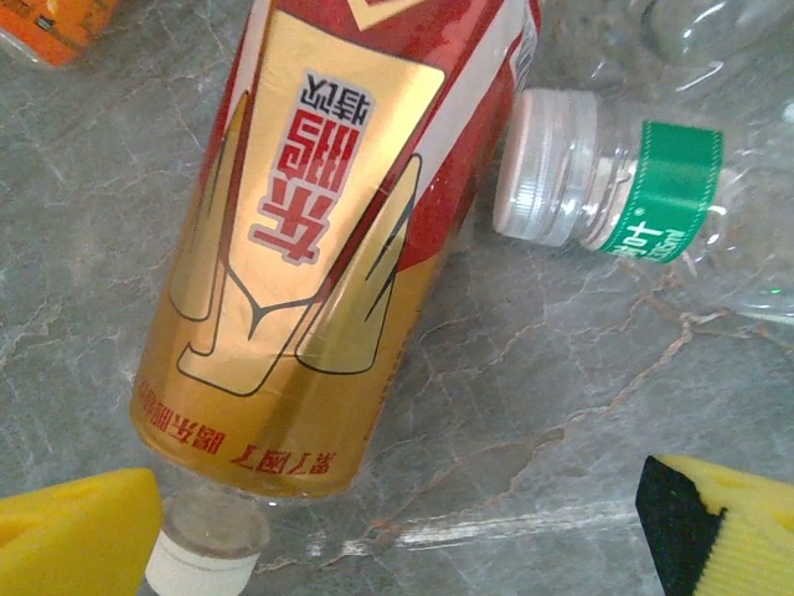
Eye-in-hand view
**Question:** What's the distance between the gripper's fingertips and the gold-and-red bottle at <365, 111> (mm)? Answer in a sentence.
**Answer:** The gold-and-red bottle at <365, 111> sits 73 millimeters from the gripper's fingertips.

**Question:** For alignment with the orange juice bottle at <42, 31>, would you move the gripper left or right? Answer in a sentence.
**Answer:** From the hand's current position, the orange juice bottle at <42, 31> is to the left.

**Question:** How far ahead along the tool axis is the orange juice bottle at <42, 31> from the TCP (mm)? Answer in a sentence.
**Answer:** The forward offset of the orange juice bottle at <42, 31> from the gripper's fingertips along the gripper's pointing direction is 83 millimeters.

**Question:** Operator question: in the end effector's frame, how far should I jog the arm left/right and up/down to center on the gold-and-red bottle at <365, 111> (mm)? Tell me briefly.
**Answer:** The gripper should go 7 millimeters left and 63 millimeters up.

